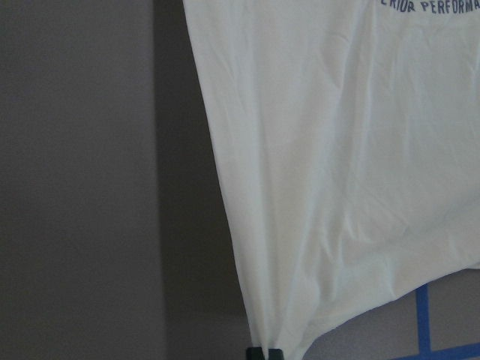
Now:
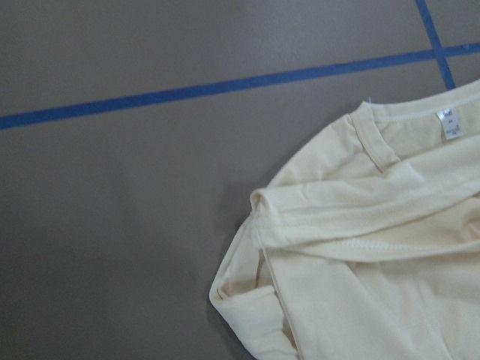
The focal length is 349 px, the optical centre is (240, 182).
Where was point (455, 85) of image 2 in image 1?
out of view
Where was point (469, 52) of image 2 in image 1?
out of view
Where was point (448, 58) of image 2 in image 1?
out of view
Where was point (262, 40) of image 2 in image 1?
out of view
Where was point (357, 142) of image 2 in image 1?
out of view
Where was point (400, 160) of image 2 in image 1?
out of view
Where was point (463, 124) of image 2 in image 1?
out of view
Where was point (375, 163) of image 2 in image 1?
out of view
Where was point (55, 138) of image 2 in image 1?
out of view
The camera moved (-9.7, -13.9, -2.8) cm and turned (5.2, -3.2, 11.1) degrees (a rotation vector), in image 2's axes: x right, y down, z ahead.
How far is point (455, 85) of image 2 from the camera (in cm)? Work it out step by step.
Match in image 1: out of view, so can't triangulate
Estimated depth ≈ 31.0 cm
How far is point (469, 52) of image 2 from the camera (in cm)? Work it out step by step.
Match in image 1: out of view, so can't triangulate
Estimated depth ≈ 31.9 cm
